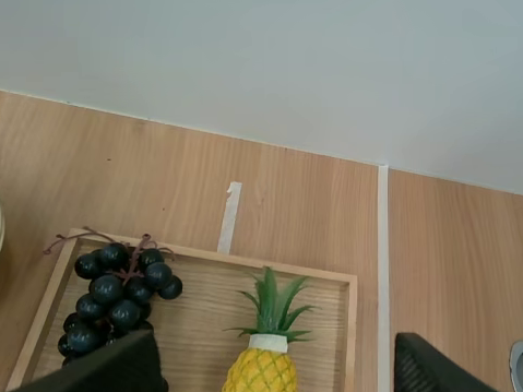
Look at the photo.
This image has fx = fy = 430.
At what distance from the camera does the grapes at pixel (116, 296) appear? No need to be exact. 12 in
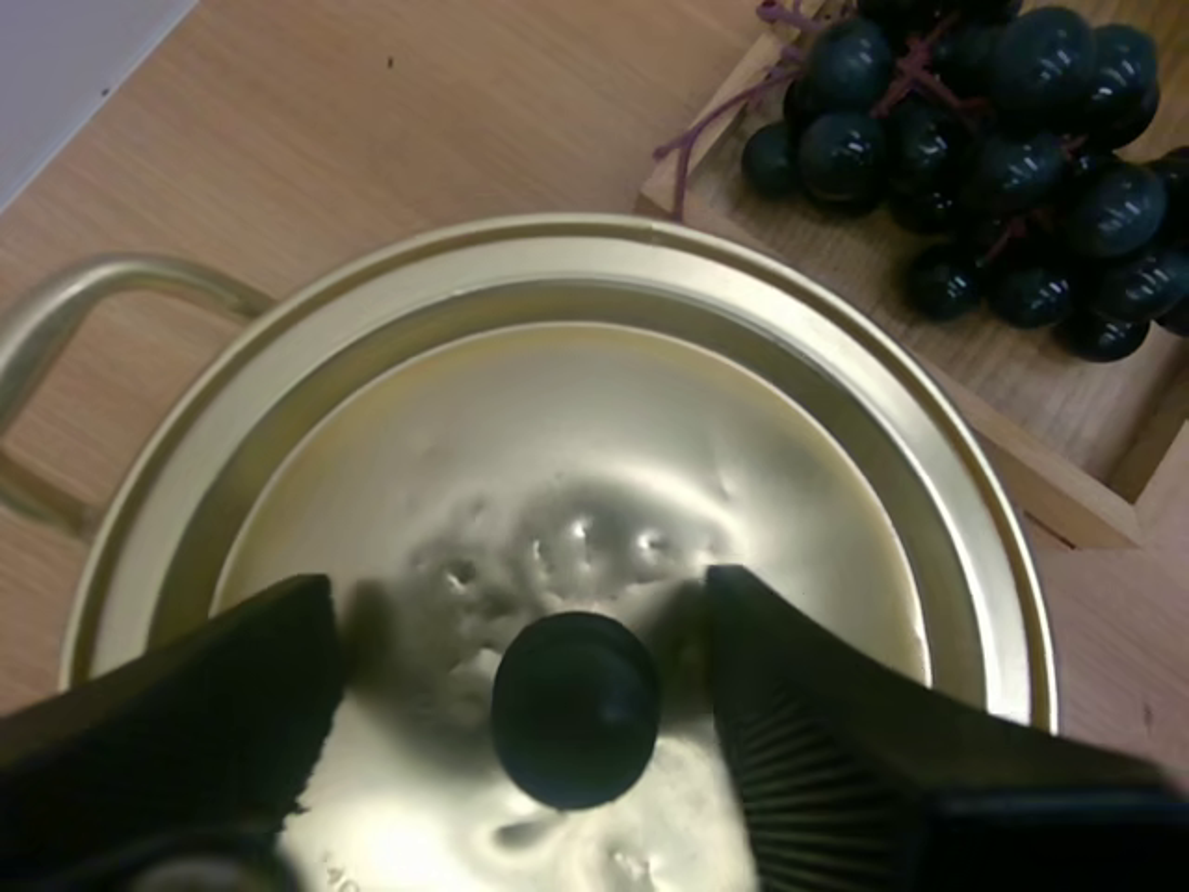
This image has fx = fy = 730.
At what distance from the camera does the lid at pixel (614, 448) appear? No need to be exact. 5 in
